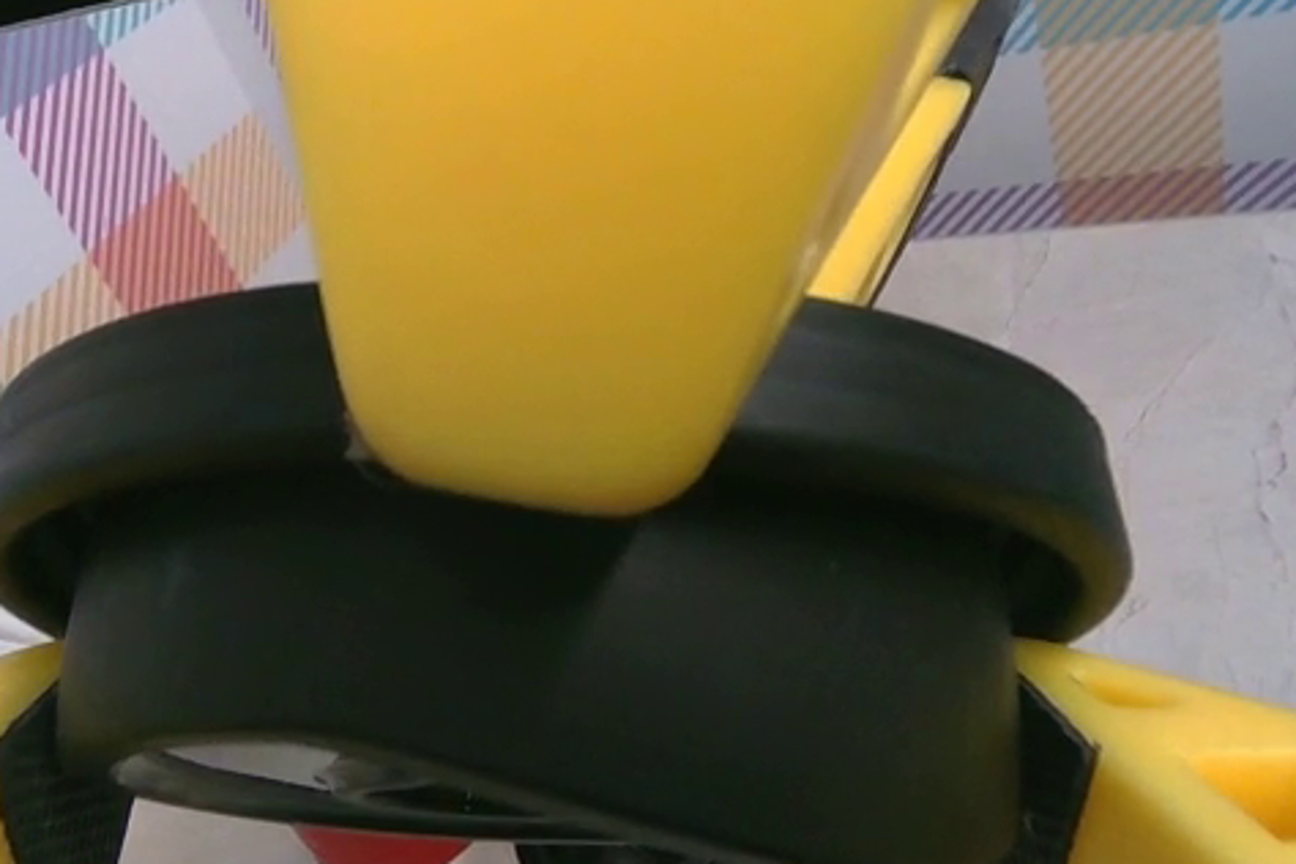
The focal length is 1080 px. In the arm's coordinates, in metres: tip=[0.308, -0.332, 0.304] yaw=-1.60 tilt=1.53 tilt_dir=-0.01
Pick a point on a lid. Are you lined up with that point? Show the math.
Lid: pixel (545, 676)
Spot straight below the gripper: (537, 702)
Offset right in the picture ≈ 0.010 m
Offset up in the picture ≈ -0.020 m, after correcting for the viewing angle (in raw pixels, the point is above the landing spot)
Picture right, in the arm's axes = (cos(yaw), sin(yaw)) = (cos(-1.60), sin(-1.60)) = (-0.029, -1.000)
Picture up, in the arm's axes = (-sin(yaw), cos(yaw)) = (1.000, -0.029)
Move = offset right × picture right + offset up × picture up = 0.010 × (-0.029, -1.000) + (-0.020) × (1.000, -0.029) = (-0.020, -0.009) m
Goal = tip + move = (0.308, -0.332) + (-0.020, -0.009) = (0.288, -0.341) m
Length of the move = √((-0.020)² + (-0.009)²) = 0.022 m
Lined up (within 0.02 m)? 0.022 ≥ 0.02, so no
